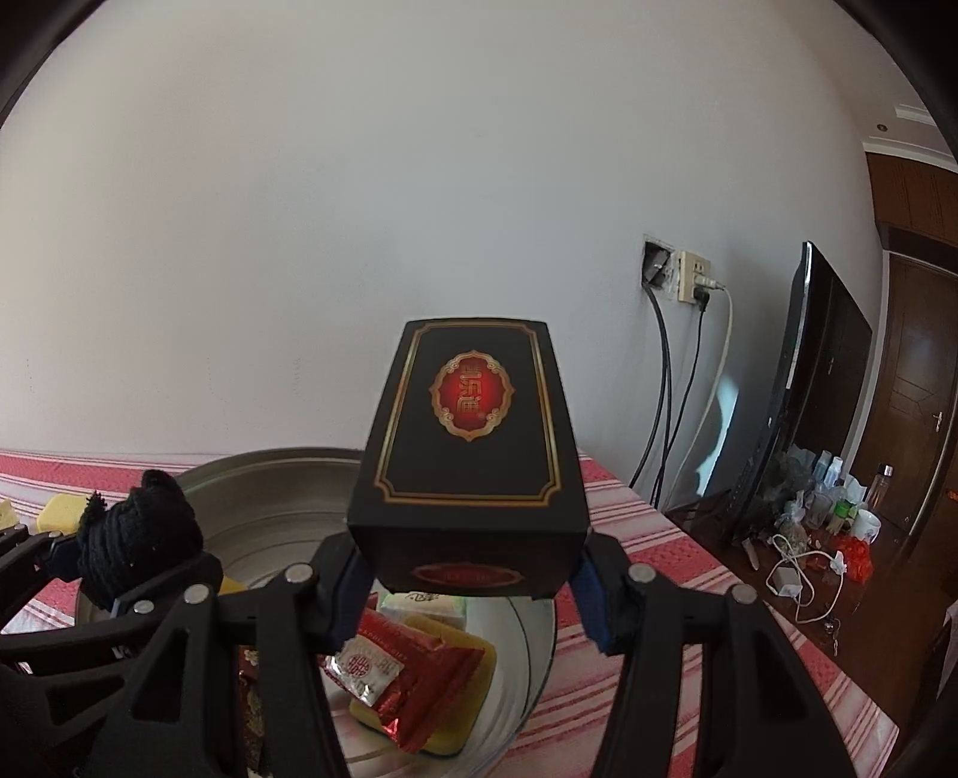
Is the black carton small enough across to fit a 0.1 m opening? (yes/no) Yes.
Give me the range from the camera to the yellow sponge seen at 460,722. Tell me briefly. About 0.110 m from the camera.
